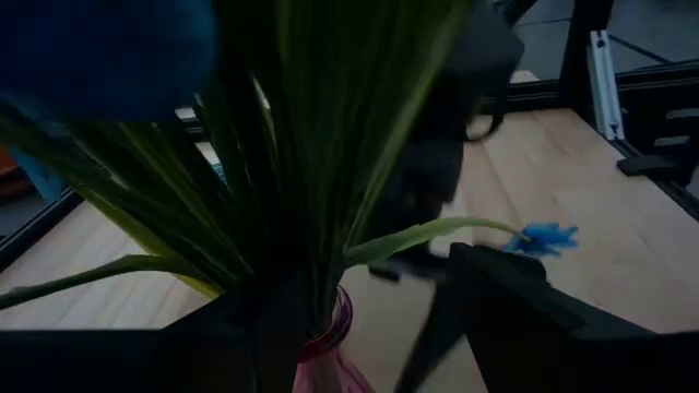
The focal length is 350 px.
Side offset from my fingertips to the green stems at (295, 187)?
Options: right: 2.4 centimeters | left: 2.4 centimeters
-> left: 2.4 centimeters
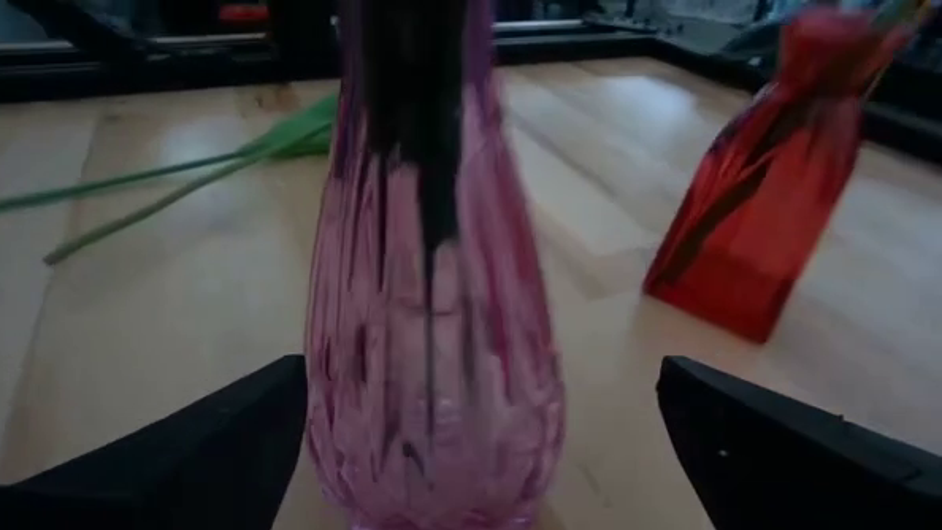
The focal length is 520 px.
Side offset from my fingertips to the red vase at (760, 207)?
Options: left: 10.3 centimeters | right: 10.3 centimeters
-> right: 10.3 centimeters
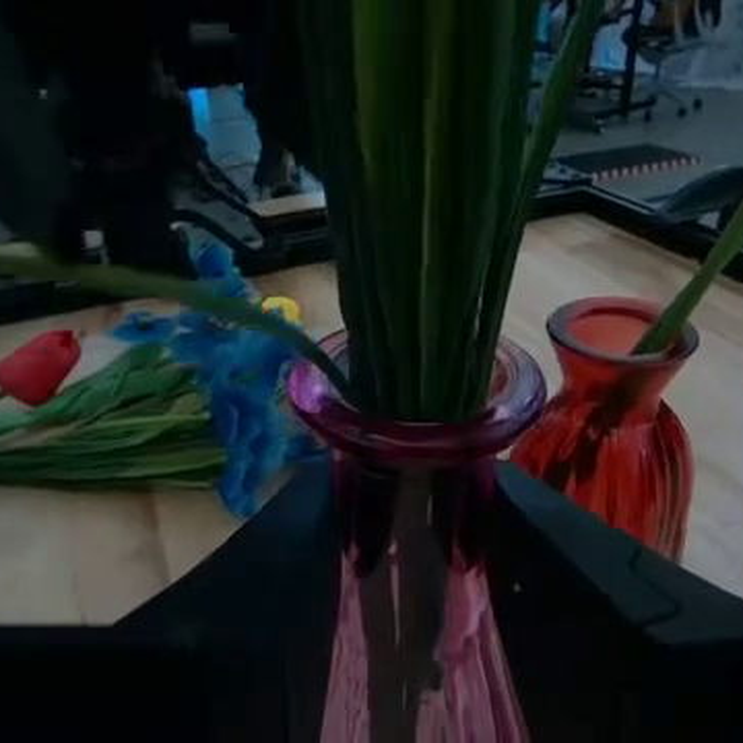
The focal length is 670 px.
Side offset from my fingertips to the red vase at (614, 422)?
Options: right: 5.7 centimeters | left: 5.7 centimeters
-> right: 5.7 centimeters
